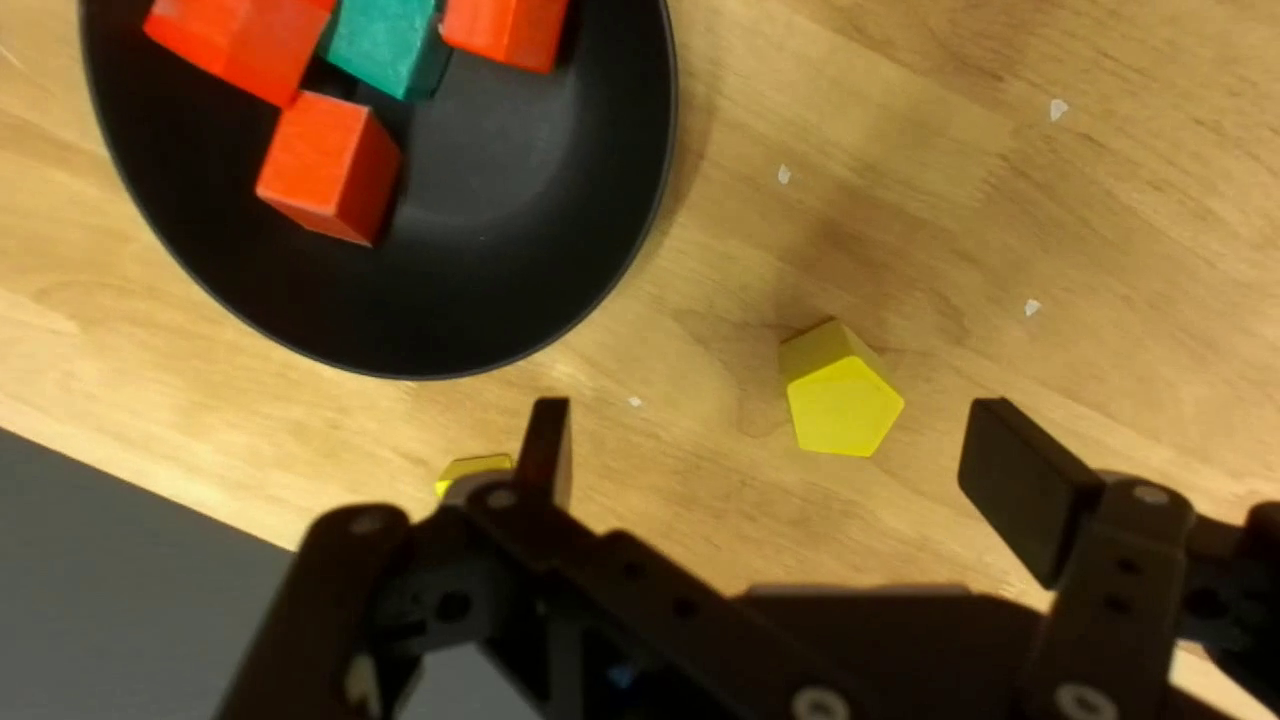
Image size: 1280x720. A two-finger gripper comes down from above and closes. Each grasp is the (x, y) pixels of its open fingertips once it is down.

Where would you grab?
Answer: [[758, 402], [912, 351]]

